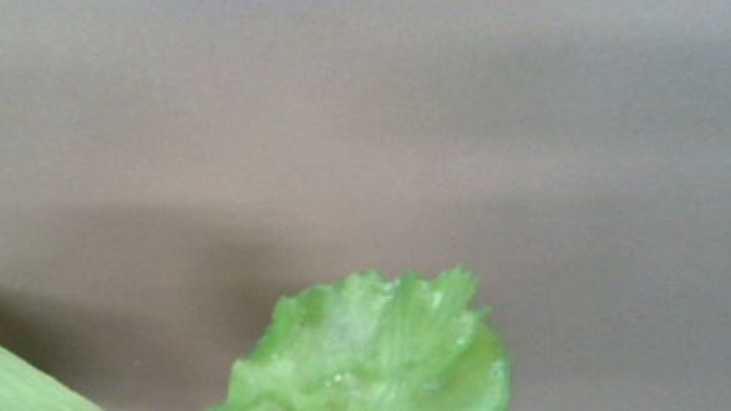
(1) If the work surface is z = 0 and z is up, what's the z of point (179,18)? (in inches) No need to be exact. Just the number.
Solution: 0
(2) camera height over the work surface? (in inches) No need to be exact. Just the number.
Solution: 9
